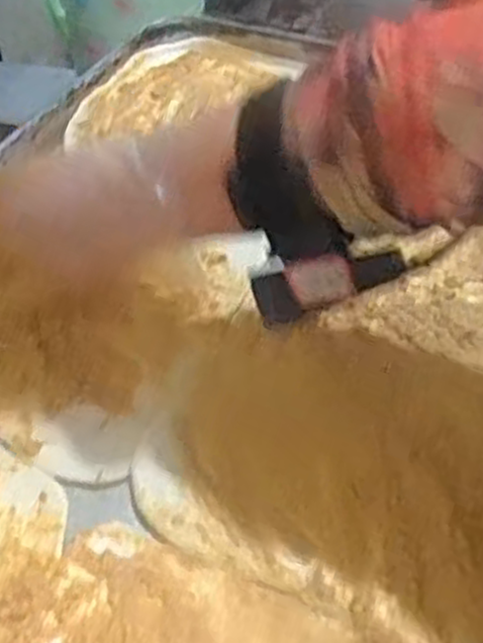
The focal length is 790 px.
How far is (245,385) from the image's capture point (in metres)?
0.400

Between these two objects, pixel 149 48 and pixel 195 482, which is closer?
pixel 195 482

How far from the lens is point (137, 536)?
13.69 inches

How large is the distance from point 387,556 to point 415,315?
14.0 cm

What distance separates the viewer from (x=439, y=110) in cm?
29.3

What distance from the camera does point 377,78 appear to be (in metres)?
0.301

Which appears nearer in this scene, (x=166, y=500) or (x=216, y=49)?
(x=166, y=500)

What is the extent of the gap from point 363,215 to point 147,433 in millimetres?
147

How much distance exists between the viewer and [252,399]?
15.57 inches

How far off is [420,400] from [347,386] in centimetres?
3.5

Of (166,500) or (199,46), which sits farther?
(199,46)

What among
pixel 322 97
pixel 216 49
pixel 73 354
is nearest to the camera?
pixel 322 97

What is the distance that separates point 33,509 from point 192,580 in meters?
0.078

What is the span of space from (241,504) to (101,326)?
121 mm

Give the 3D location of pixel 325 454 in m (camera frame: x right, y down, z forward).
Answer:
(0.039, 0.062, 0.379)

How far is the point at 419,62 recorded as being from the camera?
11.74 inches

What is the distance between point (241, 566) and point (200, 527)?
2.4 centimetres

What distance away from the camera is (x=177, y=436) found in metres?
0.382

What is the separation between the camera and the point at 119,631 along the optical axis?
12.71 inches

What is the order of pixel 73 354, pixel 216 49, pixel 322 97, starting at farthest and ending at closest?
pixel 216 49 > pixel 73 354 > pixel 322 97

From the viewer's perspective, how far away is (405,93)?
296mm

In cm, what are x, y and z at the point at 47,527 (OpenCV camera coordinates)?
(-8.5, 8.9, 35.0)

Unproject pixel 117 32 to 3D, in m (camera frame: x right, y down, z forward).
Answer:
(-0.135, -0.314, 0.822)
